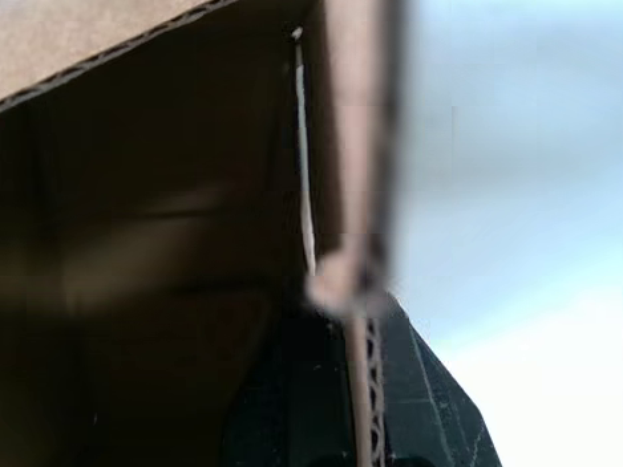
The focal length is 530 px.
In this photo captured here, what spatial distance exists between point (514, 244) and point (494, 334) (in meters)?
0.03

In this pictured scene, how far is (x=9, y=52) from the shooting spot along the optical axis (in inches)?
2.09

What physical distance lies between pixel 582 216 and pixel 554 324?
32 millimetres

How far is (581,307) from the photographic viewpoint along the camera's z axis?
15.8cm

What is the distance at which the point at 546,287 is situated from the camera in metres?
0.15

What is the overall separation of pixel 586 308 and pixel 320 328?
11.6 cm

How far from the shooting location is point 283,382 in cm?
6.7

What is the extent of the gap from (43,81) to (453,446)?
2.41 inches

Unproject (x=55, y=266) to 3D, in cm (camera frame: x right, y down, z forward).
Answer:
(-6.3, 0.8, 12.5)

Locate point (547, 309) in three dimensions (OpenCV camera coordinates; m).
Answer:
(0.069, 0.022, 0.156)

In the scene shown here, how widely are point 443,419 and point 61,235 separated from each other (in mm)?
100

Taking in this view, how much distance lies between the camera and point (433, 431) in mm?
63

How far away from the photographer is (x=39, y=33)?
0.05m

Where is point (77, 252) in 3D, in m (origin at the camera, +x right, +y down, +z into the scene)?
(-0.058, 0.005, 0.126)

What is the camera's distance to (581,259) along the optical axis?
0.15 metres

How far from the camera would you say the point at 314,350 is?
7.1 centimetres

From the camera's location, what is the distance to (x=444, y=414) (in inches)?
2.58
